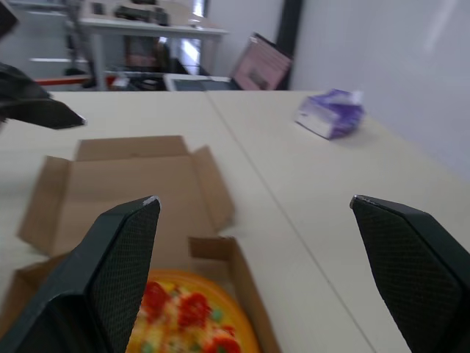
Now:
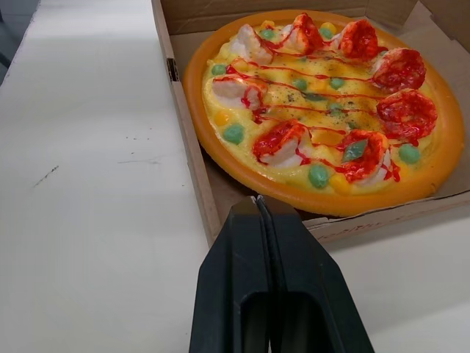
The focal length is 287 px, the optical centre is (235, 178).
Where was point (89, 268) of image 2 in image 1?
out of view
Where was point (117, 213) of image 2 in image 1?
out of view
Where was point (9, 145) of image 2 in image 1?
out of view
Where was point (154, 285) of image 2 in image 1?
out of view
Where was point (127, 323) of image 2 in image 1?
out of view
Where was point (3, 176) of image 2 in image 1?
out of view
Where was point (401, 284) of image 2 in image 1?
out of view
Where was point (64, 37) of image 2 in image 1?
out of view
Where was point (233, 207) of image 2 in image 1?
on the gripper
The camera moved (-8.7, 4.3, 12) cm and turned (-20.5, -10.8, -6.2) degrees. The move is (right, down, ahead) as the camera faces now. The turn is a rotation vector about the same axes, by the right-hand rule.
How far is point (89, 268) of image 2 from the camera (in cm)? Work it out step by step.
In image 1: out of view, so can't triangulate
Depth ≈ 13.2 cm
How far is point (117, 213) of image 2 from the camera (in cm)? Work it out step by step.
In image 1: out of view, so can't triangulate
Depth ≈ 14.8 cm
